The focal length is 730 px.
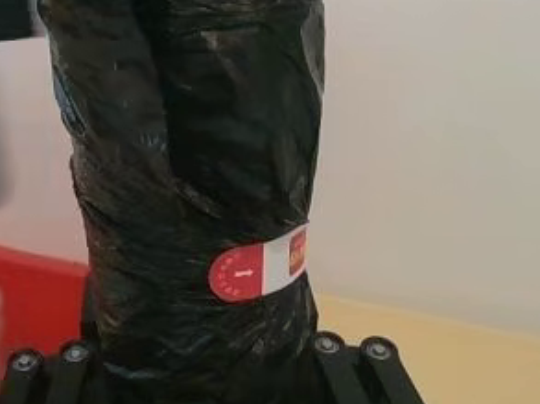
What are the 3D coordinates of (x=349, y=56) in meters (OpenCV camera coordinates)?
(0.047, -0.088, 0.443)

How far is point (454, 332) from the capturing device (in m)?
0.439

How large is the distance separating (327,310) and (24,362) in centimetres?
31.0

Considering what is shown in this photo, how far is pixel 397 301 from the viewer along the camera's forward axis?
1.635ft

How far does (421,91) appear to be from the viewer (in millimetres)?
446

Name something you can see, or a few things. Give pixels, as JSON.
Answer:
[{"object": "small red sticker", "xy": [258, 270]}]

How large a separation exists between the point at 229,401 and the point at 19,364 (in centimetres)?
4.6

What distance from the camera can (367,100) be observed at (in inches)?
17.78

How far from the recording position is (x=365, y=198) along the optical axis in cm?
47.6

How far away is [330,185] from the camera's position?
47.5 centimetres

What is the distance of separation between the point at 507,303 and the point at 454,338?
6.8cm

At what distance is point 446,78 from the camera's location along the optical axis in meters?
0.442

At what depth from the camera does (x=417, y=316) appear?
0.440 m

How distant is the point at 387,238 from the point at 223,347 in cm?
36.7

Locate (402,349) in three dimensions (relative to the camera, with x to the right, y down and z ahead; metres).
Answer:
(0.074, 0.084, 0.444)
